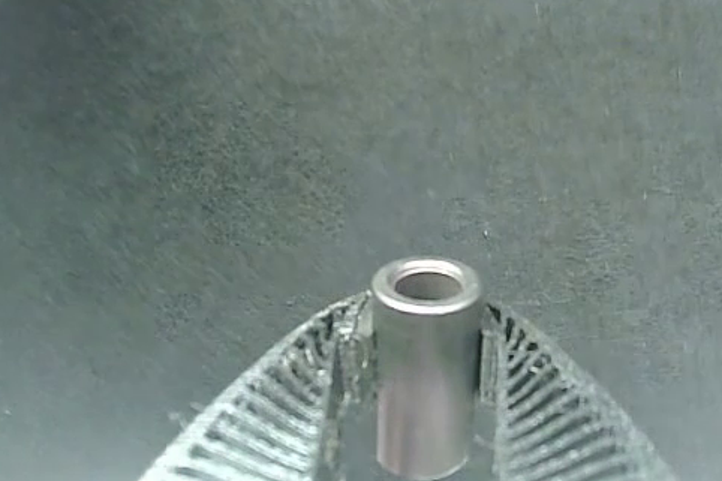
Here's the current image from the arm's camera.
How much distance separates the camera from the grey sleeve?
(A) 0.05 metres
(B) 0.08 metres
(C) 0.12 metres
C

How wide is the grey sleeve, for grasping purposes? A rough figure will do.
0.02 metres

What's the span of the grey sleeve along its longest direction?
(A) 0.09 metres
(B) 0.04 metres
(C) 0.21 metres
B

